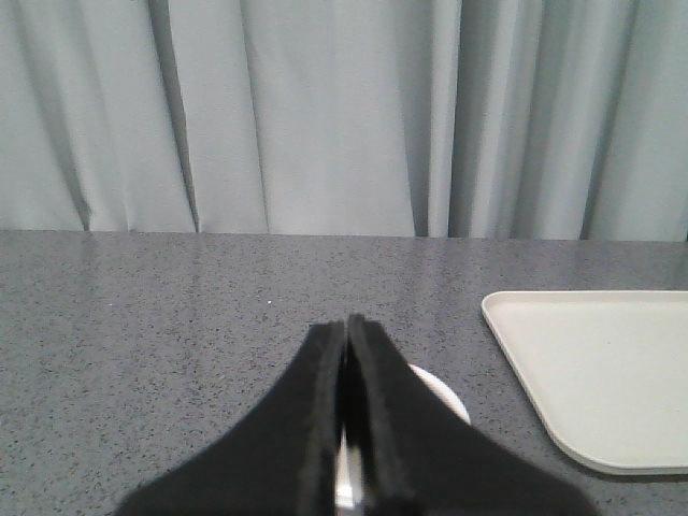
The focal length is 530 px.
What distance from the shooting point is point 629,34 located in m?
0.614

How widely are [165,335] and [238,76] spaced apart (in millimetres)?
304

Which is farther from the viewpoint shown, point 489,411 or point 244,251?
point 244,251

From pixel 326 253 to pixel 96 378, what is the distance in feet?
0.959

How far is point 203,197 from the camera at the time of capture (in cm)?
65.0

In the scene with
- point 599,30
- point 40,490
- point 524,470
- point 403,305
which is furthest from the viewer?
point 599,30

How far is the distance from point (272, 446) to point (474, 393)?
0.344 m

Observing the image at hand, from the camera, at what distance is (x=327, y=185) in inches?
25.80

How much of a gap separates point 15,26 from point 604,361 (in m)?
0.665

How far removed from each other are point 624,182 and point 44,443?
675 millimetres

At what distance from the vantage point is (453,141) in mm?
644

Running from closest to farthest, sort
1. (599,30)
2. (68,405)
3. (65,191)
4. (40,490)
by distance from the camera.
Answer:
(40,490) < (68,405) < (599,30) < (65,191)

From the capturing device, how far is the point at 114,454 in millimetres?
324

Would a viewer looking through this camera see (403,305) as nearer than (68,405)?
No

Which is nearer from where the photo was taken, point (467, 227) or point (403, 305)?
point (403, 305)

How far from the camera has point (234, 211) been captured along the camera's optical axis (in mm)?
661

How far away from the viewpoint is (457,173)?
67.3 cm

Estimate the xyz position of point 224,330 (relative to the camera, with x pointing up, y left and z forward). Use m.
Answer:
(-0.084, 0.105, 0.458)

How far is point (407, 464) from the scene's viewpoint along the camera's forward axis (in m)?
0.064

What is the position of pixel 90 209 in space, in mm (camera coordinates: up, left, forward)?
(31, 317, 663)

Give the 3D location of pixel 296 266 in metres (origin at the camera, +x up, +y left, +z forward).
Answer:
(-0.035, 0.054, 0.584)

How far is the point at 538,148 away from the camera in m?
0.671

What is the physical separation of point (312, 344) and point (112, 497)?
0.839 ft
